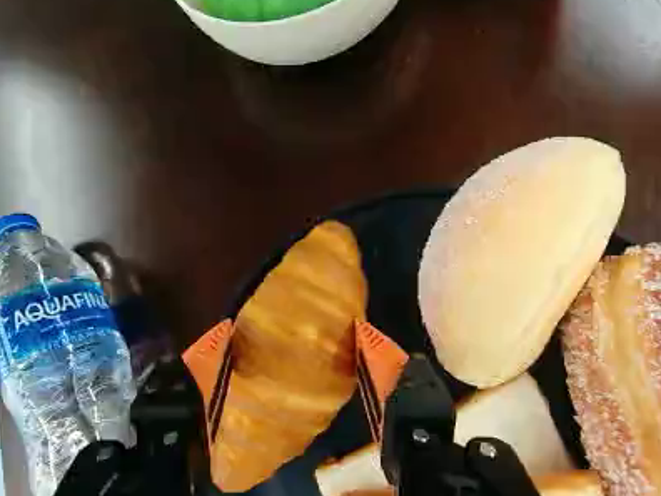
| the round bun at pixel (x=519, y=237) end-to-end length | 110 mm. |
| depth to the round bun at pixel (x=519, y=237) | 157 mm. |
